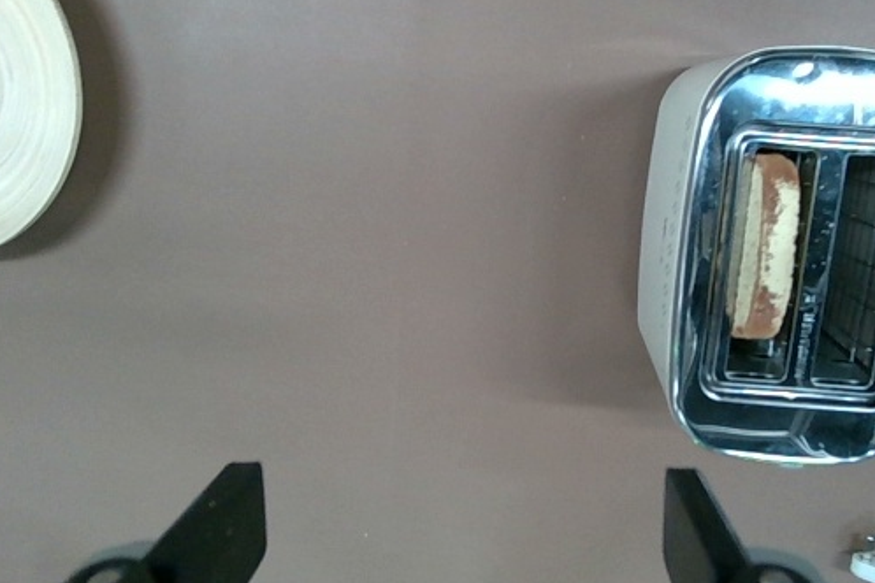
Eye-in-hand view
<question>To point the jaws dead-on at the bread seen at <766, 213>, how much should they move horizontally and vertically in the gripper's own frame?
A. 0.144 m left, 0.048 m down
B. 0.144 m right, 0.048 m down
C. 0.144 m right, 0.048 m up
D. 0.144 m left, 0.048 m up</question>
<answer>C</answer>
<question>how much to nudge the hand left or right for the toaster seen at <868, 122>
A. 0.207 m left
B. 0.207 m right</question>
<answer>B</answer>
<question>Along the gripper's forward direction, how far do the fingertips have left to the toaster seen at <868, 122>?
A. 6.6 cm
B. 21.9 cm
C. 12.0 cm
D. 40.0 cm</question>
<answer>B</answer>
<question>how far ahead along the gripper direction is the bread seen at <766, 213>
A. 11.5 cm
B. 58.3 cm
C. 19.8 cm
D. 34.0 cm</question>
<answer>C</answer>
